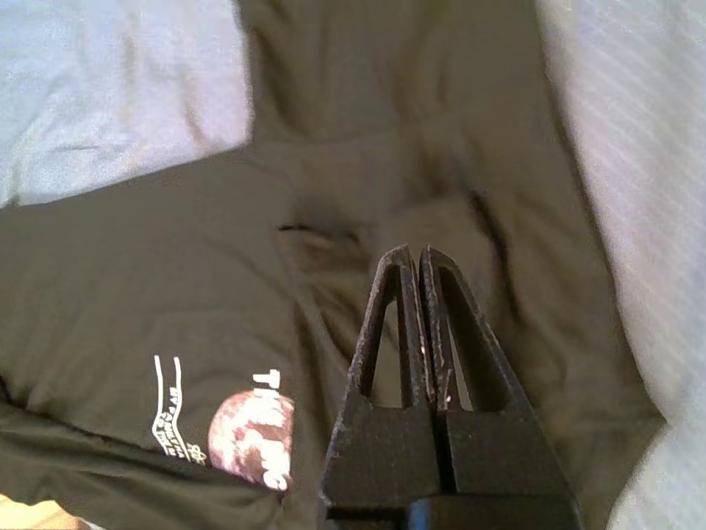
- Measured from the camera, is pixel (78, 199) farther than pixel (590, 252)?
- yes
- pixel (194, 408) further from lens than pixel (351, 307)
- yes
- Which has the larger depth value, pixel (262, 287) or pixel (485, 227)?
- pixel (262, 287)
